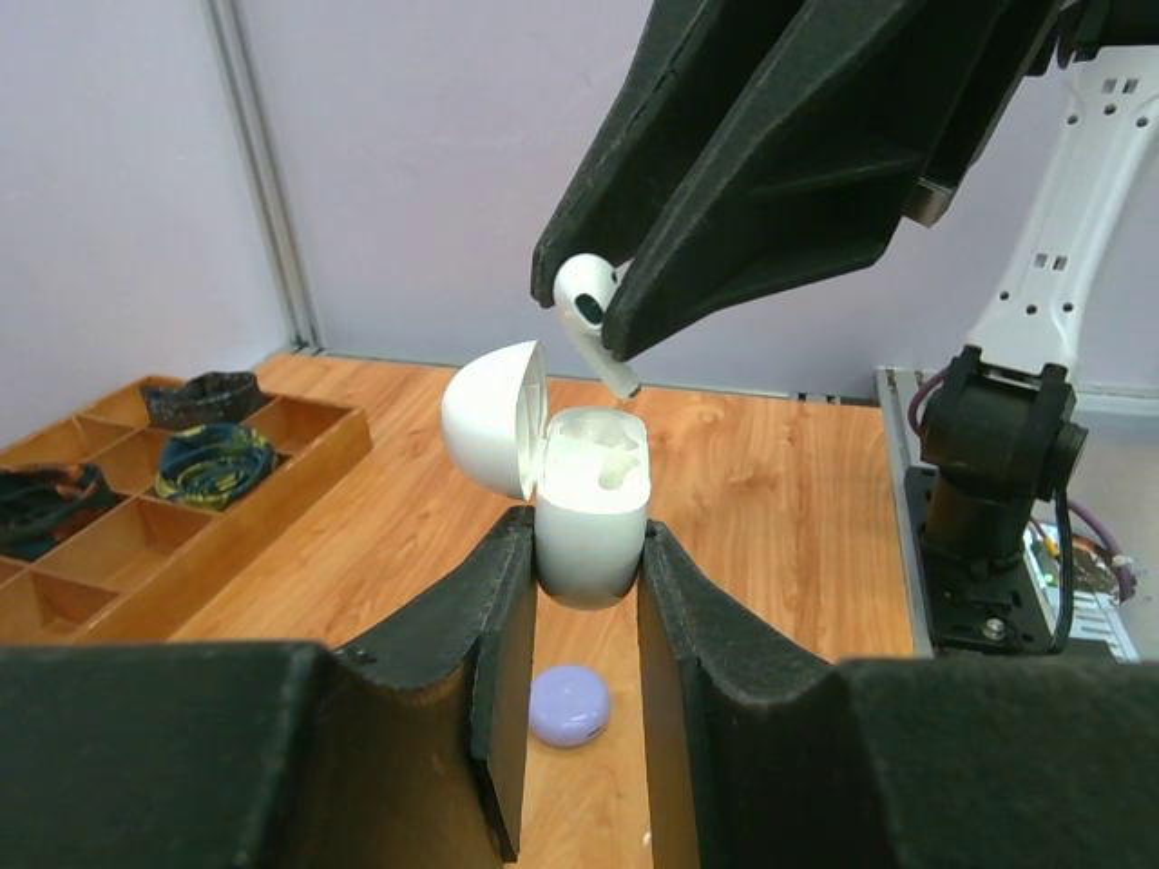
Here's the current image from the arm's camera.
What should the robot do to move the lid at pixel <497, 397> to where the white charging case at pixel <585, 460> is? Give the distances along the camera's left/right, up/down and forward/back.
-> 1.5 cm right, 1.1 cm down, 0.8 cm forward
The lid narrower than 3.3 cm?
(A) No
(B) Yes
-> B
